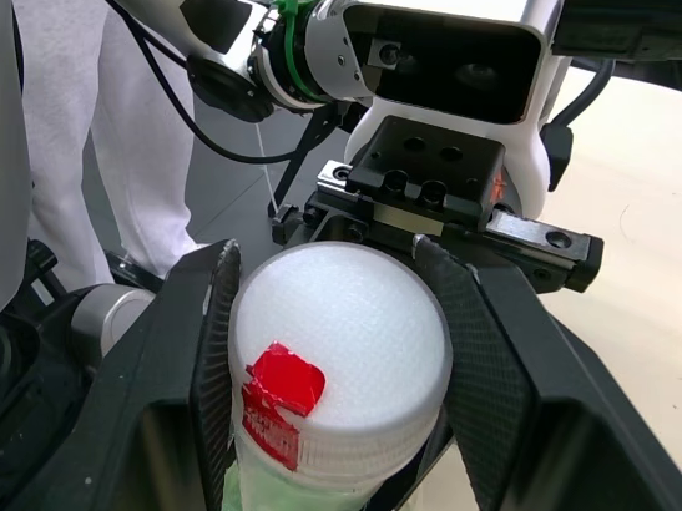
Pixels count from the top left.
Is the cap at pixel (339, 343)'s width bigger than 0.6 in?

Yes

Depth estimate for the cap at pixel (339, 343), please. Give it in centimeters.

7.8 cm

